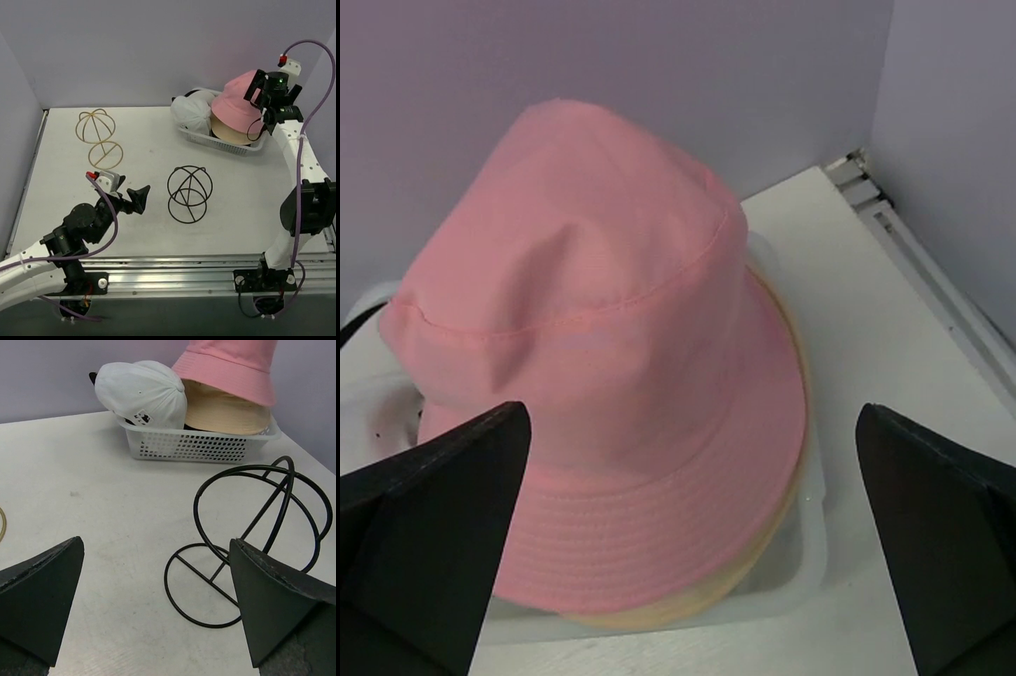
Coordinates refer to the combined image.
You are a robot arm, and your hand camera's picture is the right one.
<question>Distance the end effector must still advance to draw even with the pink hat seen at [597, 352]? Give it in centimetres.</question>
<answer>Roughly 4.9 centimetres ahead of the tips.</answer>
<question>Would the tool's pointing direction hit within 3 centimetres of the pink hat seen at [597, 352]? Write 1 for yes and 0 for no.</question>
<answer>0</answer>
